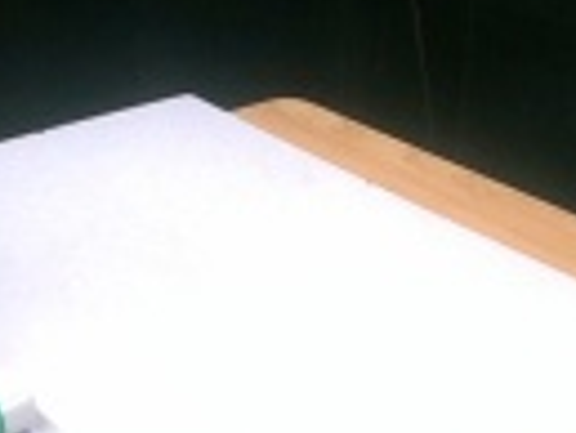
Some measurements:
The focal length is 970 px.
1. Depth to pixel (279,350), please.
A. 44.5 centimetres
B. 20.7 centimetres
A
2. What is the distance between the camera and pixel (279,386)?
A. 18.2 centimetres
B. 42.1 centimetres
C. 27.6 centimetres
B
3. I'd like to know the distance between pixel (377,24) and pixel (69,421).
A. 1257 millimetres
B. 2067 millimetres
A
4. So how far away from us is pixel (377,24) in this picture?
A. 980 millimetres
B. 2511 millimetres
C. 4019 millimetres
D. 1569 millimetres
D
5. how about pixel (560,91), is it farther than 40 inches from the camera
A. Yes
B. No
A
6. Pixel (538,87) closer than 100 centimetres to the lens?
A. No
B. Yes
A
